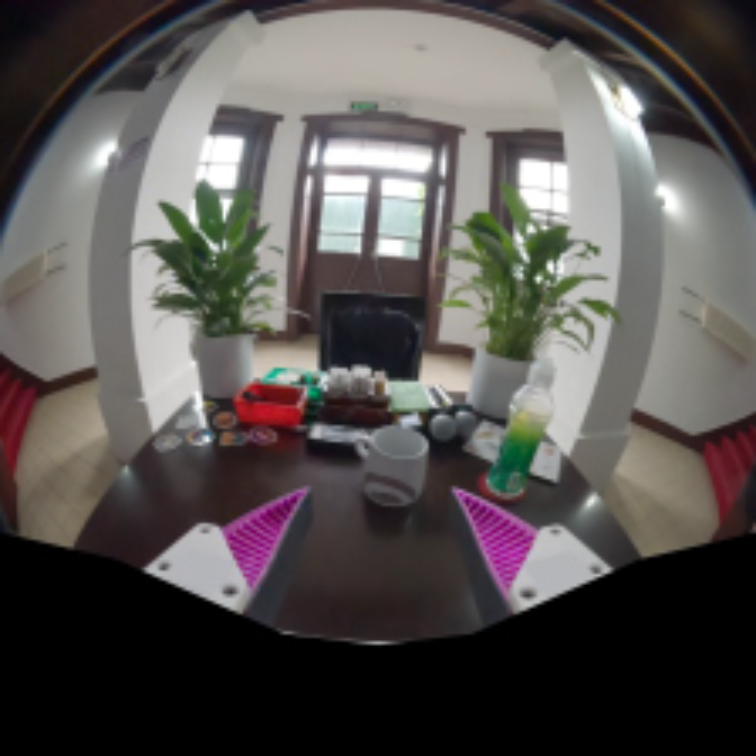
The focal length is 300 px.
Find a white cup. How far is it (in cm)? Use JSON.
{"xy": [399, 480], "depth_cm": 39.2}
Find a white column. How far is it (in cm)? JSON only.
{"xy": [582, 426], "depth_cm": 111.7}
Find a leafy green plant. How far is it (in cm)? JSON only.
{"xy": [538, 305], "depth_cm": 62.2}
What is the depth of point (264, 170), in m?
2.686
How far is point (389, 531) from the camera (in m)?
0.364
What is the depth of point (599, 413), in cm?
109.1
